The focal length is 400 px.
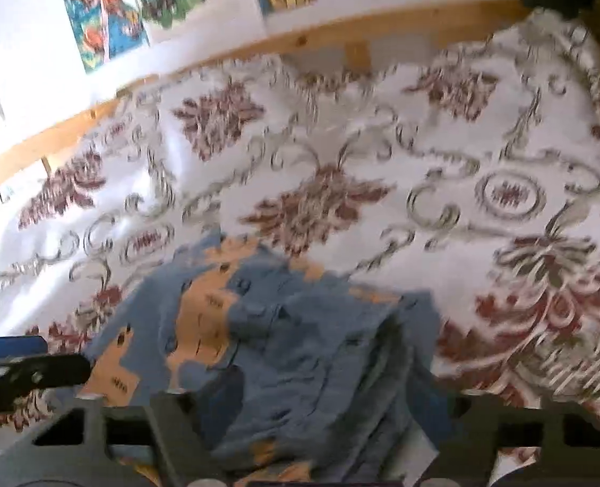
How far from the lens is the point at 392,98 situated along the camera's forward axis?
1.722 feet

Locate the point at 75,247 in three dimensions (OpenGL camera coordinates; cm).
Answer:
(-27.9, 0.1, -43.7)

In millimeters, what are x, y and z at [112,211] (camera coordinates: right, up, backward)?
(-251, 47, -489)

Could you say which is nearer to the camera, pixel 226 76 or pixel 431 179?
pixel 431 179

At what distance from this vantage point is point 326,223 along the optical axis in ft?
1.225

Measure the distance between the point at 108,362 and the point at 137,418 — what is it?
0.192m

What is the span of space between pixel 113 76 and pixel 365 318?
3.545 ft

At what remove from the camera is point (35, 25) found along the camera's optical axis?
913 millimetres

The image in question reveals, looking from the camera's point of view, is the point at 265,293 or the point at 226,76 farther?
the point at 226,76

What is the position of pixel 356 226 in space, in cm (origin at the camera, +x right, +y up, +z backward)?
(5.1, 1.5, -35.8)

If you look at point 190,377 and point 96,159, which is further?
point 96,159

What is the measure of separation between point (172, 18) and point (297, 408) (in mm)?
992

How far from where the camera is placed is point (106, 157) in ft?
1.908

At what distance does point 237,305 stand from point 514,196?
25.6 centimetres

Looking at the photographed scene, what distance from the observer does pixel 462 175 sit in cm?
37.6

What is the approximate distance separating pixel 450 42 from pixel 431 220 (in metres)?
0.570

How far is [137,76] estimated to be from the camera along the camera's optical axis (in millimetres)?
948

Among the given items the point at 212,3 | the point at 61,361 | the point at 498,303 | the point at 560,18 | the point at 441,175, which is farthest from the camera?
the point at 212,3

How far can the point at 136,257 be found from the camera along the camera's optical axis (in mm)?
426

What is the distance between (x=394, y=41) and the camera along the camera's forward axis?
72.9 centimetres

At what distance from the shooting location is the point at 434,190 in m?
0.358

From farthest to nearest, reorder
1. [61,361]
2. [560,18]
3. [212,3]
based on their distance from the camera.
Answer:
[212,3], [560,18], [61,361]

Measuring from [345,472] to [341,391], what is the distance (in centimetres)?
3.7
